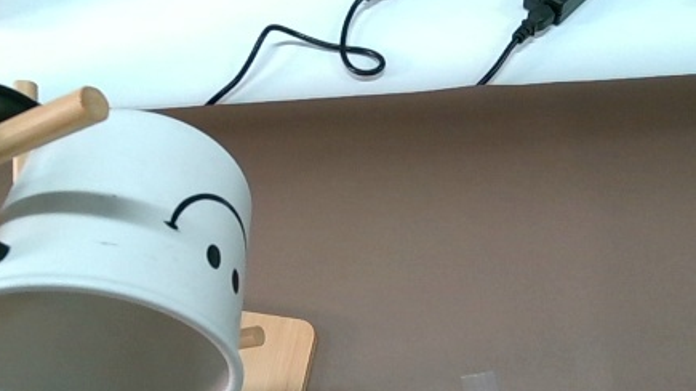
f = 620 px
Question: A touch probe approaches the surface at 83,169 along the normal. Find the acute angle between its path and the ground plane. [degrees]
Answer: 80°.

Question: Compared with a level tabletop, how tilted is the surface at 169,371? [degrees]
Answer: 49°.

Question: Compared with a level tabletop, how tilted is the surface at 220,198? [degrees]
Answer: 66°.

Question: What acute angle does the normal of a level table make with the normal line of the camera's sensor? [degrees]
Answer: 33°.

